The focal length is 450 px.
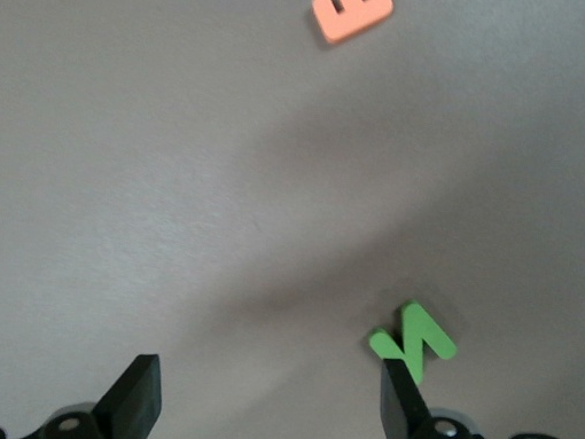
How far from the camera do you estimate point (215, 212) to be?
208 mm

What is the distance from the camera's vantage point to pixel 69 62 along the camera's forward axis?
0.204 m

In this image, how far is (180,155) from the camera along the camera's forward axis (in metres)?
0.207

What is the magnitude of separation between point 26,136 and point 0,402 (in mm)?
132

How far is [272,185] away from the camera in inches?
8.13

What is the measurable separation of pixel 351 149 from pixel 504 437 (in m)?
0.158

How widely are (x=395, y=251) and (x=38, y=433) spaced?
0.152 meters

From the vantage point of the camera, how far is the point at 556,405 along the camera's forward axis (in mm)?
211

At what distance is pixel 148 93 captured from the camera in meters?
0.204

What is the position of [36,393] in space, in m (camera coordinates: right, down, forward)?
(-0.126, 0.086, 0.219)

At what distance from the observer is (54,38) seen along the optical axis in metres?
0.203

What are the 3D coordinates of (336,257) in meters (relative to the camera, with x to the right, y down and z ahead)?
(0.021, 0.018, 0.208)

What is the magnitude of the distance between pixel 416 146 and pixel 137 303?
0.496 feet

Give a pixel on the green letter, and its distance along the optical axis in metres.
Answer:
(412,338), 0.203 metres

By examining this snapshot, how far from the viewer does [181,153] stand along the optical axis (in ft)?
0.677
